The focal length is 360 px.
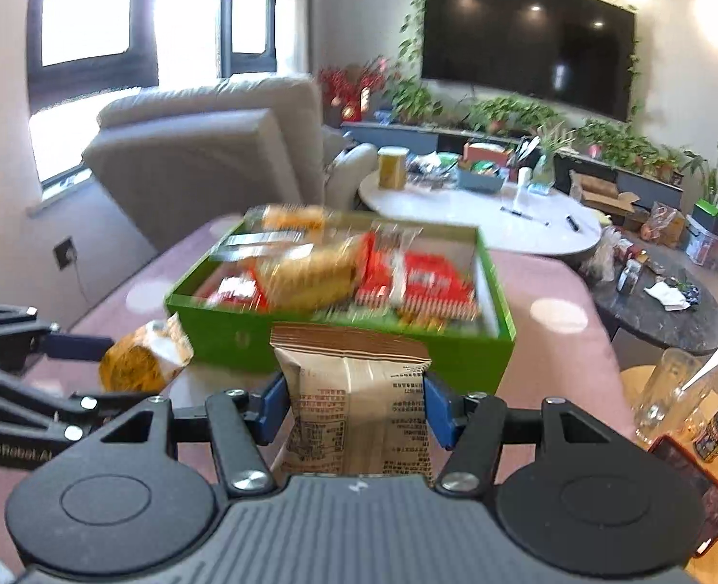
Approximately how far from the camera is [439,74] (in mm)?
2128

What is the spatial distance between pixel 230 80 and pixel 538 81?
2.26 meters

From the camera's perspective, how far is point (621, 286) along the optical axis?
0.74 metres

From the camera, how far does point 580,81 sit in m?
1.84

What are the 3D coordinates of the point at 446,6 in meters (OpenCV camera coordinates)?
(0.608, -1.959, 1.825)

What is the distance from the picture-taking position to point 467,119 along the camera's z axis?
7.348 ft

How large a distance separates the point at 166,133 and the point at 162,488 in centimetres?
71.5

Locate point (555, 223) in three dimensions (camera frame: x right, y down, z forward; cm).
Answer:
(54.3, -18.9, 87.2)

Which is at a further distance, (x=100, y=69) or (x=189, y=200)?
(x=100, y=69)

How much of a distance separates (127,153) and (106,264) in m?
0.68

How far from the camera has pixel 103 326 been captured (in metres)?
0.33

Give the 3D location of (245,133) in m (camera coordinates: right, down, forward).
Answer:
(-0.192, -0.270, 0.545)

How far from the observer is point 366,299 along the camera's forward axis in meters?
0.28

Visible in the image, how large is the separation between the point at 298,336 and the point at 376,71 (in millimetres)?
2517

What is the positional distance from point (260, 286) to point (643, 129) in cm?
298.4

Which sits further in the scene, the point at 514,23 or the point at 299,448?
the point at 514,23

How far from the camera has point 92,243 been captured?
1008 mm

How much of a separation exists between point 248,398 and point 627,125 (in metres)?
2.98

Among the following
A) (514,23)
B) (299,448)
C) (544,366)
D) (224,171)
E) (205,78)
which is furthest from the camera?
(514,23)

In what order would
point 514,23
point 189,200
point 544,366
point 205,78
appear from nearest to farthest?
point 544,366 → point 189,200 → point 205,78 → point 514,23

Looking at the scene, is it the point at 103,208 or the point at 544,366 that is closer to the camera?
the point at 544,366

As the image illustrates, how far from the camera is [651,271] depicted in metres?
0.84

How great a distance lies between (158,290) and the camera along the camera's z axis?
15.65 inches
